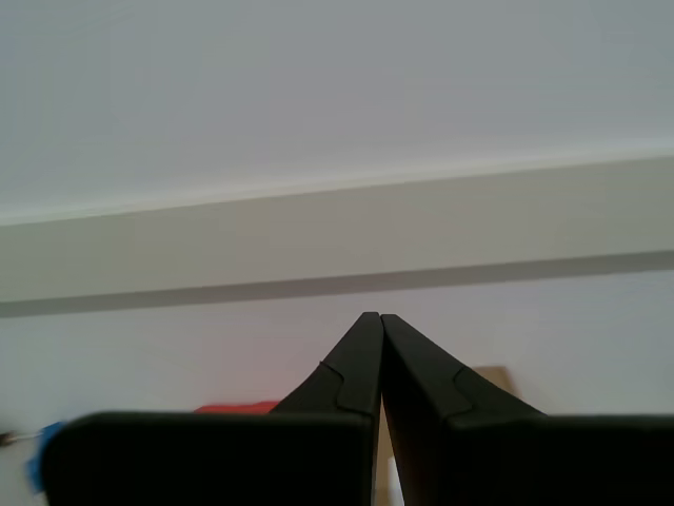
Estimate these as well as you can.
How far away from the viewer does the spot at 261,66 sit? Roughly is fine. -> ~399 mm
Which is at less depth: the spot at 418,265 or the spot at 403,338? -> the spot at 403,338
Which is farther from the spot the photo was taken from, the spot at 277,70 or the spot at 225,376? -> the spot at 225,376
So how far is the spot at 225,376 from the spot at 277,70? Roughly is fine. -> ~343 mm
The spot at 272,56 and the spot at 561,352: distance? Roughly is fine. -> ~421 mm
